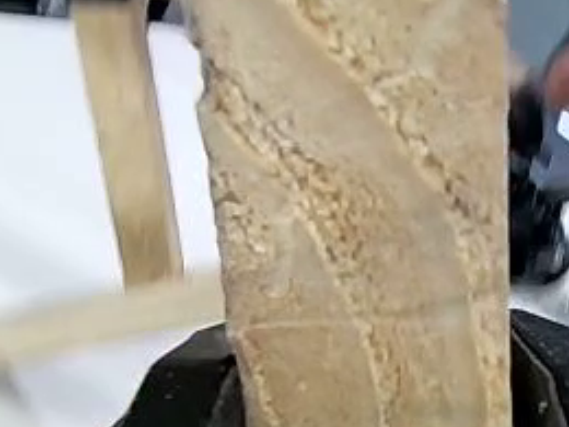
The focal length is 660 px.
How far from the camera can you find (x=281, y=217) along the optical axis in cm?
6.7

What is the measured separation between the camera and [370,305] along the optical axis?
2.59 inches

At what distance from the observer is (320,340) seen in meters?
0.067

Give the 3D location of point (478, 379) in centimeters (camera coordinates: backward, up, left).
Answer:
(-6.4, -1.7, -1.9)

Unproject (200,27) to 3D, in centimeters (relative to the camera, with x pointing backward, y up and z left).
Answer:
(-6.8, 1.7, 0.8)

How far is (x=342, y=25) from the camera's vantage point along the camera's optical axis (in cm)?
6.3

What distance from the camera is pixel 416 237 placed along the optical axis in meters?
0.064

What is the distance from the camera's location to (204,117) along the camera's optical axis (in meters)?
0.068

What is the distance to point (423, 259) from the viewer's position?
0.064 metres

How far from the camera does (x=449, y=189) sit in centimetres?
6.3
